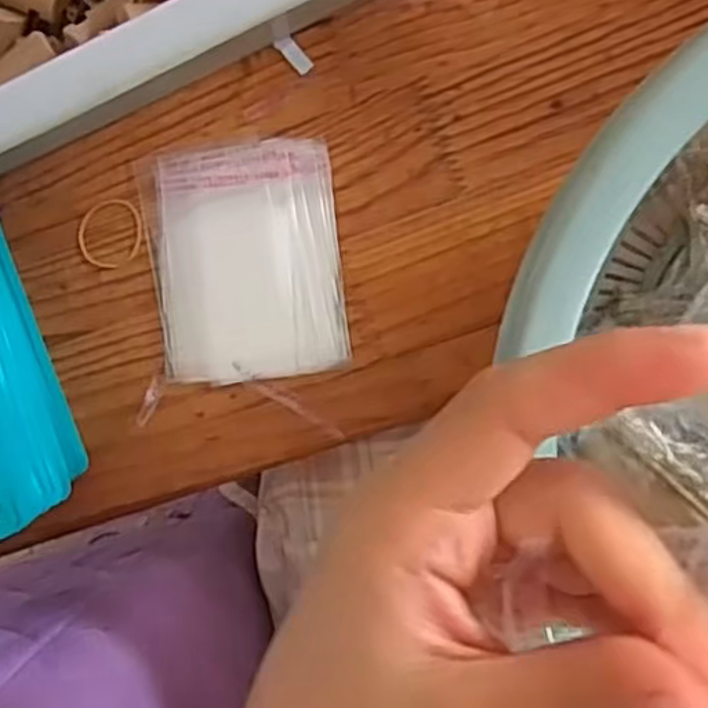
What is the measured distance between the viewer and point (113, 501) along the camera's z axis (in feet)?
1.27

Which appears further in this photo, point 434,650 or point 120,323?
point 120,323

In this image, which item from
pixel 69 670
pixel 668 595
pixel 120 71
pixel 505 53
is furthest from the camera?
pixel 505 53

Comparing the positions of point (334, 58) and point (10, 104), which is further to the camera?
point (334, 58)

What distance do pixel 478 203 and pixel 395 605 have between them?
0.24m

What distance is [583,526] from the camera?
0.17 metres

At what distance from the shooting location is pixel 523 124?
36.9cm

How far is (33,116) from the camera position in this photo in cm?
25.9

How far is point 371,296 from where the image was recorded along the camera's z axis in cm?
37.8

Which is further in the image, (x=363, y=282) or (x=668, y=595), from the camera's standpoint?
(x=363, y=282)

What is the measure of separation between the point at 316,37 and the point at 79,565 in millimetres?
288

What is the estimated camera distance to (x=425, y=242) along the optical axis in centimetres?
37.5

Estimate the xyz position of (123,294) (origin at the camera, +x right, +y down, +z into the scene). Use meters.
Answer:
(-0.106, -0.027, 0.382)

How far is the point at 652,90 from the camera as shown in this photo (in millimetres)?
238

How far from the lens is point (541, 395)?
15.2 cm

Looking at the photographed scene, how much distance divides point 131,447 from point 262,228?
0.12 meters

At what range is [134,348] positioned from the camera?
383 mm

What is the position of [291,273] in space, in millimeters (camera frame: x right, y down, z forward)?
(-28, -36, 377)

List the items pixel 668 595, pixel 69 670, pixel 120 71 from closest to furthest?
pixel 668 595 < pixel 120 71 < pixel 69 670

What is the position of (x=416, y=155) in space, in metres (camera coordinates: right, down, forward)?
(0.026, -0.087, 0.372)

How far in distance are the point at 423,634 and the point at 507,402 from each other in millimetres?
49

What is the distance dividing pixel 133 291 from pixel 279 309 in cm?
6.8

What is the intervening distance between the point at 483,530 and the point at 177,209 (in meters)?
0.25
